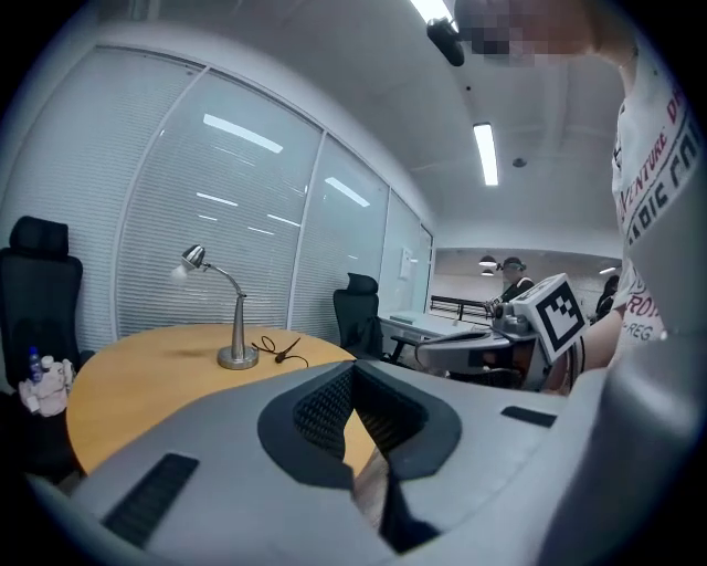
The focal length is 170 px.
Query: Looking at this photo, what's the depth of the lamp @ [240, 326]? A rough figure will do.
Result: Estimated at 0.5 meters.
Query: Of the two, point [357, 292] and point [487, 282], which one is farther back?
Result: Looks like point [487, 282].
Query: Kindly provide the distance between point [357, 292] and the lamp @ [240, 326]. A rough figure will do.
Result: The distance is about 0.9 meters.
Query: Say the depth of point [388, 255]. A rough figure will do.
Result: Close to 2.0 meters.
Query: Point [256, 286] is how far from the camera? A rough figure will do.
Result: It's roughly 1.0 meters from the lens.
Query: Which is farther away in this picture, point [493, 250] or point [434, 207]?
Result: I think point [434, 207].
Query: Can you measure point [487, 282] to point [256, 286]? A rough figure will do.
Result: Roughly 5.2 meters.
